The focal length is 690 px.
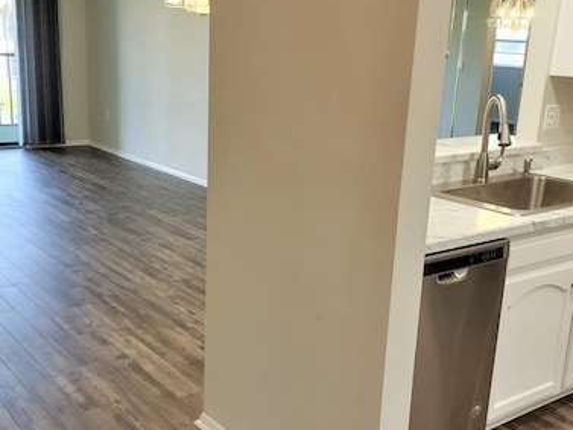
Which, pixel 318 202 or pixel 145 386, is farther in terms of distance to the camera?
pixel 145 386

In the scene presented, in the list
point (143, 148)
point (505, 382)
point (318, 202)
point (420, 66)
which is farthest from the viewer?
point (143, 148)

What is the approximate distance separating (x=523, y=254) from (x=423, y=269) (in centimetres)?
69

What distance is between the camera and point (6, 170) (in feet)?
23.6

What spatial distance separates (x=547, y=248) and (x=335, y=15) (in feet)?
4.15

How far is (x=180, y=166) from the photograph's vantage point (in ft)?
23.8

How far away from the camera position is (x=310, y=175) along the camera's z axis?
6.48 feet

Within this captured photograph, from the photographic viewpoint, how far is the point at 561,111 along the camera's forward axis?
137 inches

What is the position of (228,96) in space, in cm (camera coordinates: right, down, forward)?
(-19, -38, 223)

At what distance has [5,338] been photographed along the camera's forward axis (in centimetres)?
328

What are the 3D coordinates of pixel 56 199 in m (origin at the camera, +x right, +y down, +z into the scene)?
(-2.03, -0.13, 6.07)

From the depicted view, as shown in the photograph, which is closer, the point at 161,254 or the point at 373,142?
the point at 373,142

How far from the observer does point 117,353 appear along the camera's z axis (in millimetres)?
3204

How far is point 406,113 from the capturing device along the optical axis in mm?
1671

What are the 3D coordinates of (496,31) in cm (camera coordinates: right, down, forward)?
(106, -93, 360)

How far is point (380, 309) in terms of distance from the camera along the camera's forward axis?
1.82 meters

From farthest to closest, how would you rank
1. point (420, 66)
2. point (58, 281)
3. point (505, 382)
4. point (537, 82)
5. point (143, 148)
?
point (143, 148), point (58, 281), point (537, 82), point (505, 382), point (420, 66)

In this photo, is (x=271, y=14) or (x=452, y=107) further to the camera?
(x=452, y=107)

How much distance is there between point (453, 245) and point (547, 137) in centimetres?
159

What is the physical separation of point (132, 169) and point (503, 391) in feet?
18.8

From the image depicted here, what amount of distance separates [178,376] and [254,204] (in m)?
1.17

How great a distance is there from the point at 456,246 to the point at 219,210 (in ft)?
2.61

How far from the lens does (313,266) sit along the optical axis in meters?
2.01
